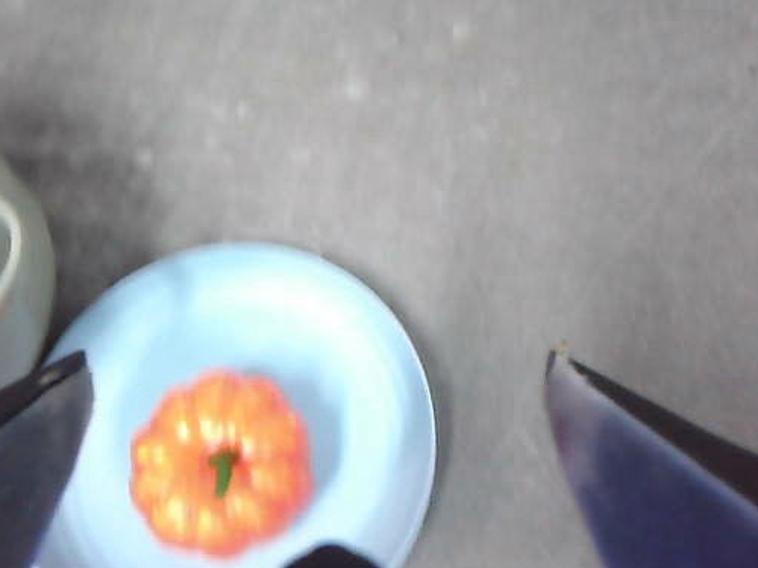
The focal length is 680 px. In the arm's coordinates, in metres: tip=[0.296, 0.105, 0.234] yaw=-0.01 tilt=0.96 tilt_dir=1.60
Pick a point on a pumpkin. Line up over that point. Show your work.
Pumpkin: at (222, 464)
Spot straight below the gripper: (339, 556)
Offset right in the image ≈ -0.047 m
Offset up in the image ≈ 0.026 m
Image right, in the arm's axes = (cos(yaw), sin(yaw)) = (cos(-0.01), sin(-0.01)) = (1.000, -0.010)
Image up, in the arm's axes = (-sin(yaw), cos(yaw)) = (0.010, 1.000)
Move = offset right · image right + offset up · image up = -0.047 · (1.000, -0.010) + 0.026 · (0.010, 1.000) = (-0.047, 0.026) m
Goal = tip + move = (0.296, 0.105) + (-0.047, 0.026) = (0.249, 0.131) m
Distance to move = √((-0.047)² + 0.026²) = 0.054 m
Lined up to begin with (within 0.02 m)? 0.054 ≥ 0.02, so no
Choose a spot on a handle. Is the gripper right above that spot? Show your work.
Handle: at (3, 282)
Spot straight below the gripper: (339, 556)
Offset right in the image ≈ -0.125 m
Offset up in the image ≈ 0.076 m
Image right, in the arm's axes = (cos(yaw), sin(yaw)) = (cos(-0.01), sin(-0.01)) = (1.000, -0.010)
Image up, in the arm's axes = (-sin(yaw), cos(yaw)) = (0.010, 1.000)
Move = offset right · image right + offset up · image up = -0.125 · (1.000, -0.010) + 0.076 · (0.010, 1.000) = (-0.124, 0.077) m
Goal = tip + move = (0.296, 0.105) + (-0.124, 0.077) = (0.172, 0.182) m
Distance to move = √((-0.124)² + 0.077²) = 0.146 m
Lined up (within 0.02 m)? 0.146 ≥ 0.02, so no
